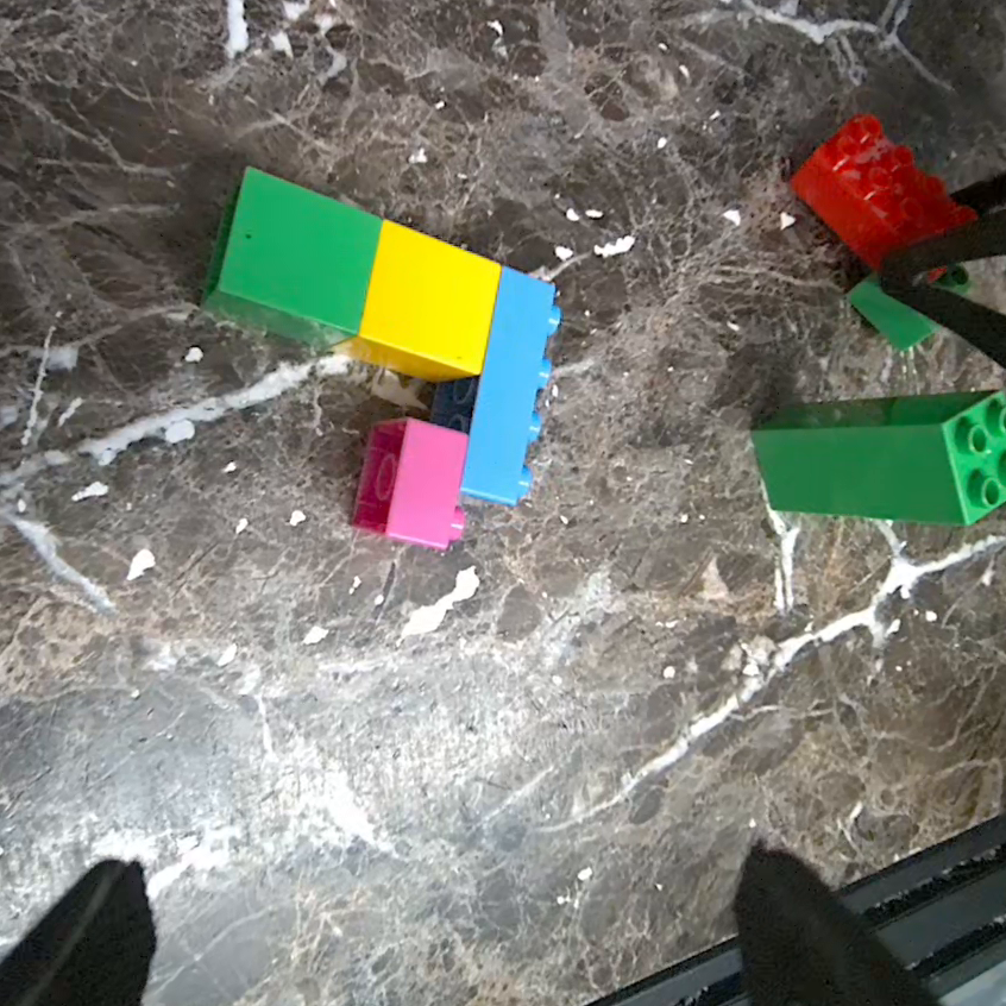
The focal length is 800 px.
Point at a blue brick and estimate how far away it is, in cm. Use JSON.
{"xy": [503, 404], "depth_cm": 23.3}
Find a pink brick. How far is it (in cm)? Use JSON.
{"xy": [416, 453], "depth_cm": 22.2}
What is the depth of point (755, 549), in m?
0.312
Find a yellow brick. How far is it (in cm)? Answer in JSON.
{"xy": [432, 295], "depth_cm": 22.5}
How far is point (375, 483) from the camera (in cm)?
24.3
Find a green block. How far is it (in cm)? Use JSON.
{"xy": [892, 459], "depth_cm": 26.1}
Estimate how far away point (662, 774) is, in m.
0.291
